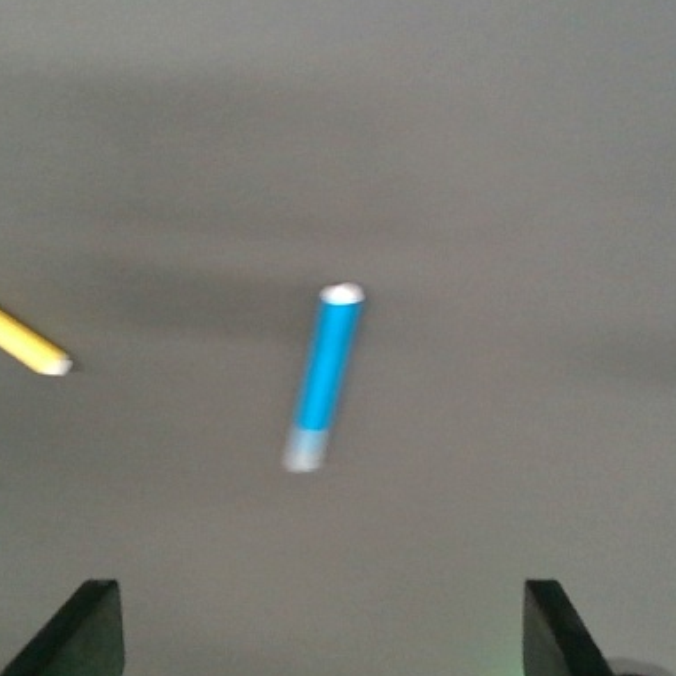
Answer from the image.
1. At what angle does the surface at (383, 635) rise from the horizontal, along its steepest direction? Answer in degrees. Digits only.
0
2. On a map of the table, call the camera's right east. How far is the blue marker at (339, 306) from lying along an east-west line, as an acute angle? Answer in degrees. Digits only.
78
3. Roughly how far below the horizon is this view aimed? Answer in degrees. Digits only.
57
